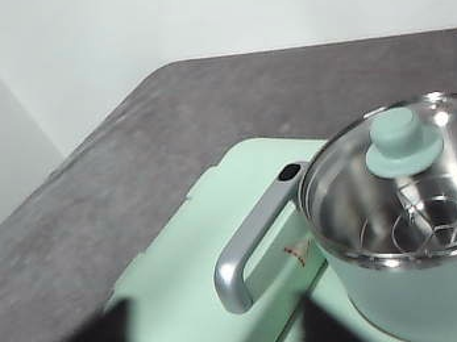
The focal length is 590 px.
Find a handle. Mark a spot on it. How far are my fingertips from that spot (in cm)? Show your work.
Where the fingertips would meet: at (215, 314), depth ≈ 12.3 cm
Handle: at (231, 286), depth ≈ 43.5 cm
Ahead = object depth - fingertip depth = 43.5 - 12.3 = 31.2 cm
Right of the fingertips ≈ 1.4 cm
Down from the fingertips ≈ 5.4 cm
Straight-line distance = √(ahead² + right² + down²) = √(31.2² + 1.4² + 5.4²) = 31.7 cm
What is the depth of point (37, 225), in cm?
89.6
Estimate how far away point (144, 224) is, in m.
0.762
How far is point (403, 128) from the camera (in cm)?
35.6
